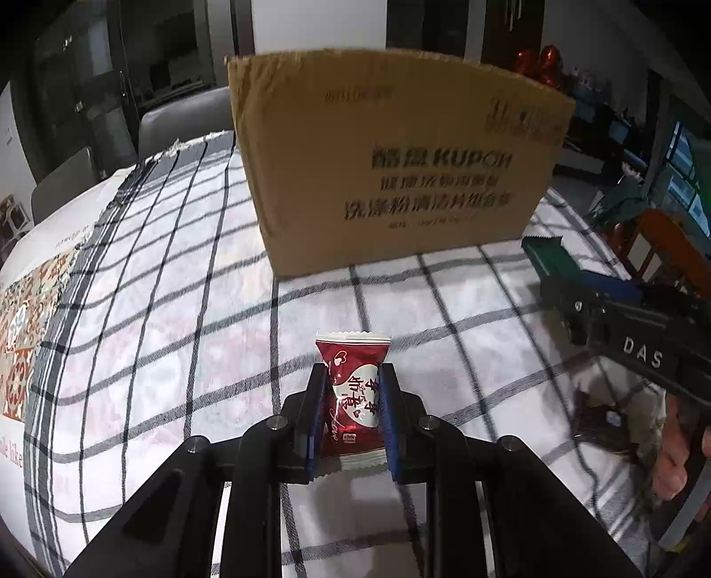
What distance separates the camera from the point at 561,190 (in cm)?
166.4

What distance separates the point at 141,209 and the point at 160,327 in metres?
0.220

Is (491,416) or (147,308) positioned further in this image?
(147,308)

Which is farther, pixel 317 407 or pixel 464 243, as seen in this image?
pixel 464 243

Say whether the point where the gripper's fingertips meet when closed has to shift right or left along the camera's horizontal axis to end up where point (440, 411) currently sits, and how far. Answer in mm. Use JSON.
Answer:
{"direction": "right", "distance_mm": 47}

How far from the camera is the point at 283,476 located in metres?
0.063

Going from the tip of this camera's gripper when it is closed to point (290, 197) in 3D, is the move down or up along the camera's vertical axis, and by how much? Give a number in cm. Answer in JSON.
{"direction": "up", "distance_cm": 8.8}

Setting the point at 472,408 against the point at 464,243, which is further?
the point at 464,243

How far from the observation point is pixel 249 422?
0.416 ft

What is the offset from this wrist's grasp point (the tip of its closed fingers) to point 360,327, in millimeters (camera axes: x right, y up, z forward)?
(5, 20, 32)

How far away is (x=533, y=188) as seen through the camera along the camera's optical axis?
0.161 m

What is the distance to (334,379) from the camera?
0.374 ft

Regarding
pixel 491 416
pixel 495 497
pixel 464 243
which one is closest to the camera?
pixel 495 497

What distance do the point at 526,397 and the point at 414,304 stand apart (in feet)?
0.308

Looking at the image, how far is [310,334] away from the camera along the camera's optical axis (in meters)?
0.159

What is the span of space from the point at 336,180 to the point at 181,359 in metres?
0.142

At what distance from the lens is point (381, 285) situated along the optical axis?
181 millimetres

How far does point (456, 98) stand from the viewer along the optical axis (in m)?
0.100

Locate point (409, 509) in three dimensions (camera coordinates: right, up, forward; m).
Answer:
(0.027, -0.099, 0.100)

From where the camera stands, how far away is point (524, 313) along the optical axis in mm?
167

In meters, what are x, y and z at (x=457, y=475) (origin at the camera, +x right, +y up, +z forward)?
(0.027, -0.043, 0.055)

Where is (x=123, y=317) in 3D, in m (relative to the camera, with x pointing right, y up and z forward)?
(-0.187, -0.012, 0.166)

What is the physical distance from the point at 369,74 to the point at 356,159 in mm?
44

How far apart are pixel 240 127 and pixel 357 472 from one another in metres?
0.167

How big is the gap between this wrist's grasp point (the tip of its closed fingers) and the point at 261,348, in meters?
0.058

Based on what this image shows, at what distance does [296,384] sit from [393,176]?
0.404 feet

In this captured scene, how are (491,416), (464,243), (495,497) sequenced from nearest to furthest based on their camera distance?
(495,497) < (491,416) < (464,243)
